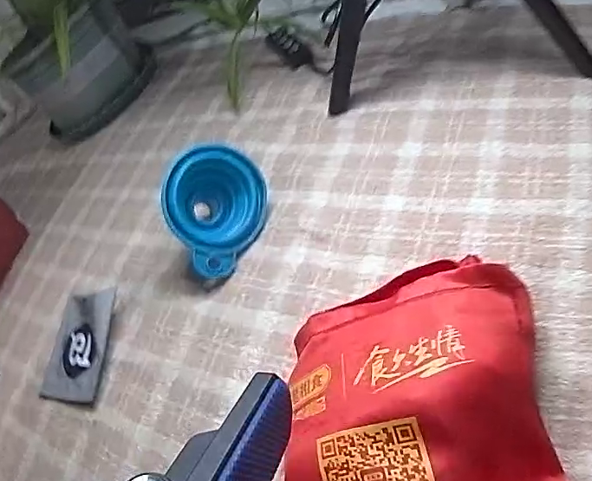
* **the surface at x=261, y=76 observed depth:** 43.7cm
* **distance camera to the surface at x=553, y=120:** 26.4cm
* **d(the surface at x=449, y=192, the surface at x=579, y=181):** 6.7cm
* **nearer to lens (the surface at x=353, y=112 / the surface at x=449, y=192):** the surface at x=449, y=192
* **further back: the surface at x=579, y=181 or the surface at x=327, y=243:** the surface at x=327, y=243
